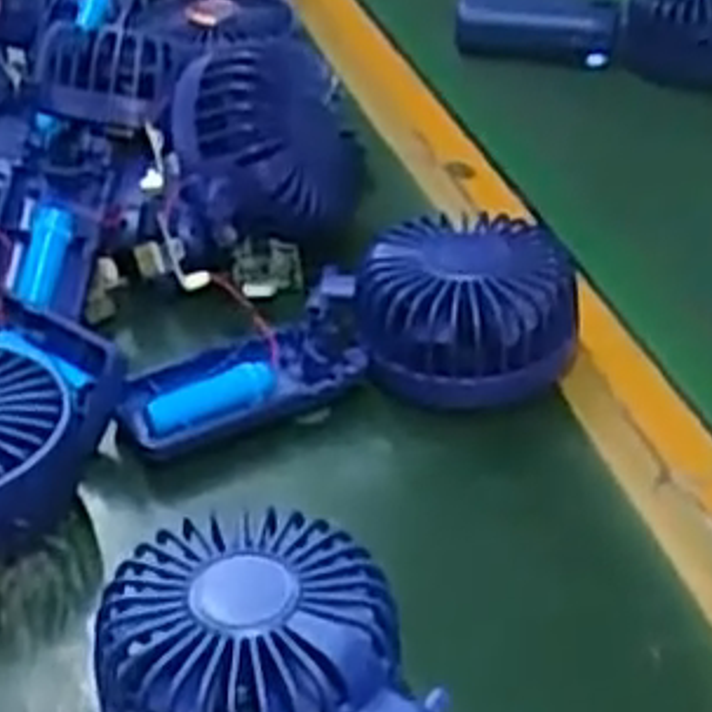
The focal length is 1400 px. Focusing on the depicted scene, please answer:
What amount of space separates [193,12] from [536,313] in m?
0.314

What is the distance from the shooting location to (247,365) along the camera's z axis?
53.0 centimetres

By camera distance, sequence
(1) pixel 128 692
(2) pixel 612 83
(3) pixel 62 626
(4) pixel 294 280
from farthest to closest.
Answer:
(2) pixel 612 83, (4) pixel 294 280, (3) pixel 62 626, (1) pixel 128 692

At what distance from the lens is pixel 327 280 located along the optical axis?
56.5 centimetres

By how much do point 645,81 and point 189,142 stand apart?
1.114ft

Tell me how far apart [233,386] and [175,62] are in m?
0.172

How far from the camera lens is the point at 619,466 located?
0.503 metres

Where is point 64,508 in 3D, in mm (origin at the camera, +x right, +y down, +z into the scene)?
(-103, 54, 496)

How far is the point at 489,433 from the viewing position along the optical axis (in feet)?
1.706

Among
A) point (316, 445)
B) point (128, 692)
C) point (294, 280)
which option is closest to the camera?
point (128, 692)

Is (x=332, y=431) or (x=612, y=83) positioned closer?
(x=332, y=431)

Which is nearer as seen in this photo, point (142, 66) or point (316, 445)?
point (316, 445)

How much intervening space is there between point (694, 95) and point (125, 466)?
458 millimetres

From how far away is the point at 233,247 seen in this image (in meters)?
0.579

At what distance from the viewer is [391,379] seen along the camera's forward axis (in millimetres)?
530

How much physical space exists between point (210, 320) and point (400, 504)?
0.132 metres

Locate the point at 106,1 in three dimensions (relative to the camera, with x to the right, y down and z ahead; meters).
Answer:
(-0.131, -0.186, 0.757)

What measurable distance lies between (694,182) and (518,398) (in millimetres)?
391

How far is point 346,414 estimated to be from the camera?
52.7 centimetres

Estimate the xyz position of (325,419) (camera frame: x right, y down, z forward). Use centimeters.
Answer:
(-1.1, 2.4, 52.8)

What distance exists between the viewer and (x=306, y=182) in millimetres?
586

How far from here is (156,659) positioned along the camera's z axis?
1.246ft
